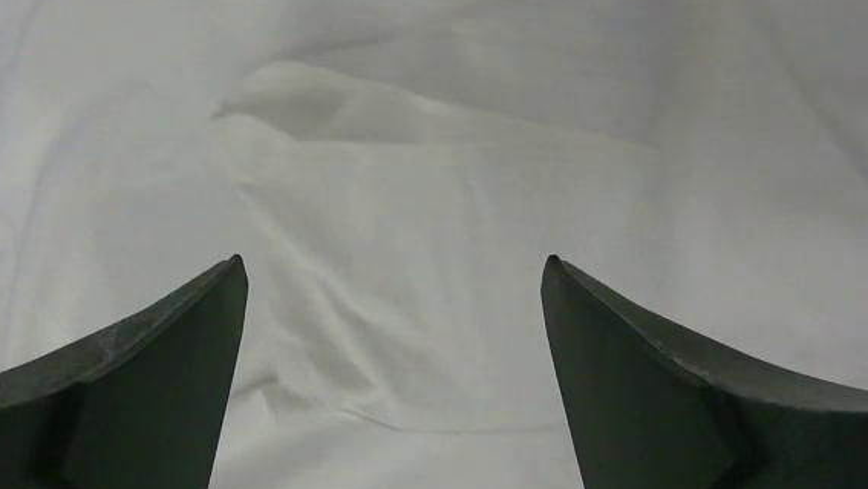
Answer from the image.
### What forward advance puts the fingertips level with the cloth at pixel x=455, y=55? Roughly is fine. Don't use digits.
Ninety-nine millimetres

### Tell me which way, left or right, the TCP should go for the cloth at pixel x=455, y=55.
Right

